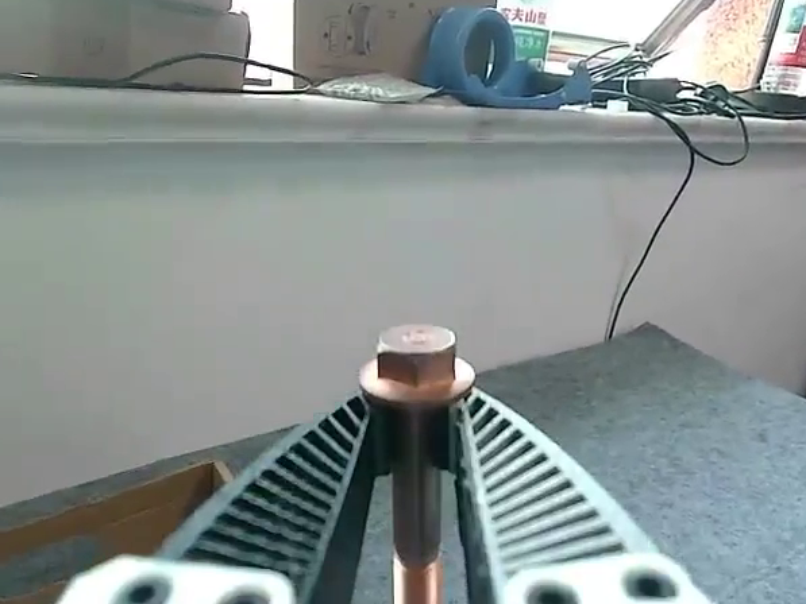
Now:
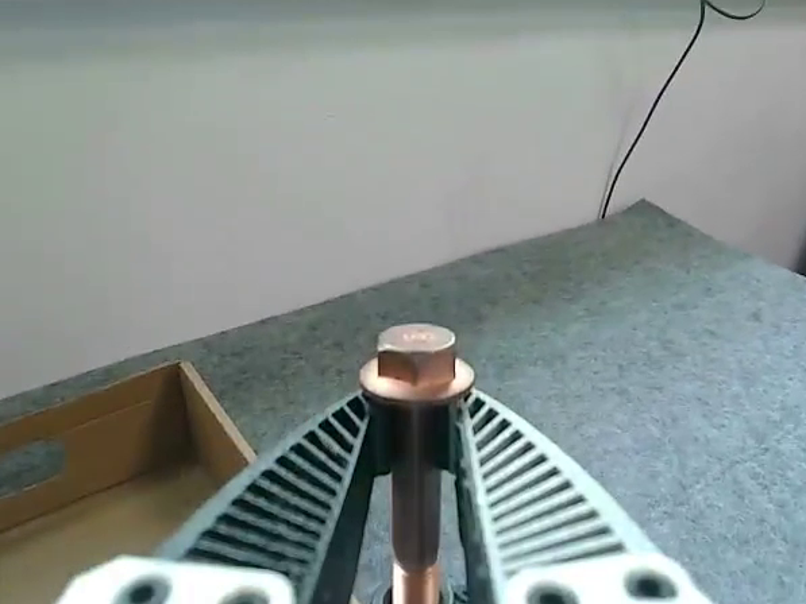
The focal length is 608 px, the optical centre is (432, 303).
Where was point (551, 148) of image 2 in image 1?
[558, 275]
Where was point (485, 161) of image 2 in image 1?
[497, 284]
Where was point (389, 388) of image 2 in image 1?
moved
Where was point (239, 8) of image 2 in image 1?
[289, 153]
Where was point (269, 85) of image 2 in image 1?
[308, 216]
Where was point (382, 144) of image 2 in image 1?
[405, 268]
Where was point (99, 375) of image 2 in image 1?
[127, 478]
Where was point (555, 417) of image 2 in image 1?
hidden
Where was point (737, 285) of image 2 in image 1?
[742, 406]
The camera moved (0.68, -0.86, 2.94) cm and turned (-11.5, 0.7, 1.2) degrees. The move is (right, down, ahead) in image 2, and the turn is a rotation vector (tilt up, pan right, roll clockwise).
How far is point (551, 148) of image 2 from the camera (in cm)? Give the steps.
Same point in image 1: (558, 275)
Lens distortion: small
Corrected for the turn = (558, 275) rotated by (11.5, -0.7, -1.2) degrees = (552, 147)
Parallax in x = 552 - 551 = 1 px, too small to triangulate
Depth ≈ 58.1 cm
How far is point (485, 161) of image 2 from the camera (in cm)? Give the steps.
Same point in image 1: (497, 284)
Lens distortion: small
Corrected for the turn = (497, 284) rotated by (11.5, -0.7, -1.2) degrees = (489, 158)
Parallax in x = 489 - 485 = 4 px, too small to triangulate
Depth ≈ 53.6 cm
